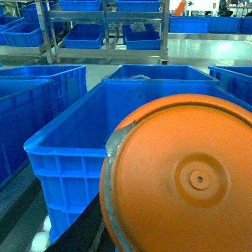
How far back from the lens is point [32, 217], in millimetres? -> 367 millimetres
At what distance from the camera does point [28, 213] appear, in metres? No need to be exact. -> 0.38 metres
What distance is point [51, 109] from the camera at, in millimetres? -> 650 millimetres
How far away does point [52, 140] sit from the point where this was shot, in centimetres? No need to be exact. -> 27 centimetres
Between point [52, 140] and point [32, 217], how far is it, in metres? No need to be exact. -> 0.18 metres
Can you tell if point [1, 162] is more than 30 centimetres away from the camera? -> yes
